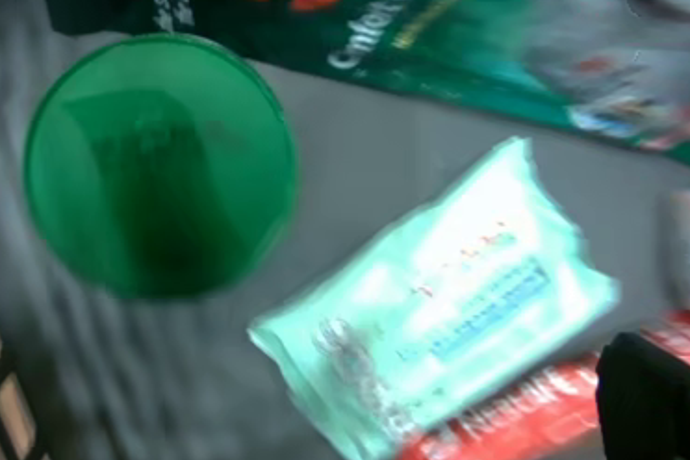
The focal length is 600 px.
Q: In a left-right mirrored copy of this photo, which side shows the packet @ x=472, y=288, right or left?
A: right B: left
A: B
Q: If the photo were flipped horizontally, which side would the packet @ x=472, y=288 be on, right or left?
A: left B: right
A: A
